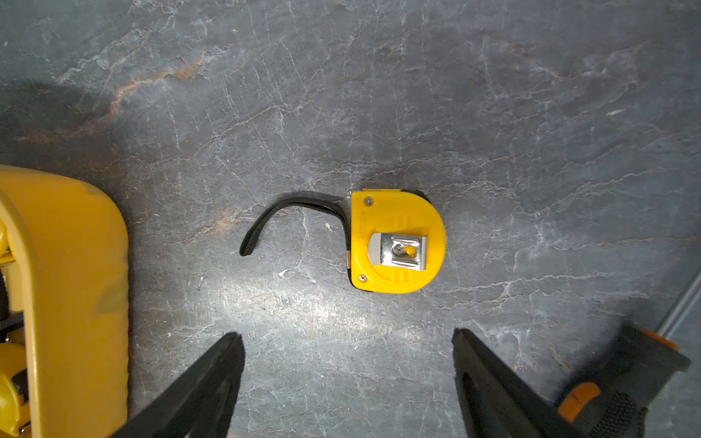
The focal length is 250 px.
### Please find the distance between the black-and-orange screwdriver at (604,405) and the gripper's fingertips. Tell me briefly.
Something like 15.9 centimeters.

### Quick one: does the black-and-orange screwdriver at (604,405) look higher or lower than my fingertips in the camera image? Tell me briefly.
In the camera image, the black-and-orange screwdriver at (604,405) appears lower than the fingertips.

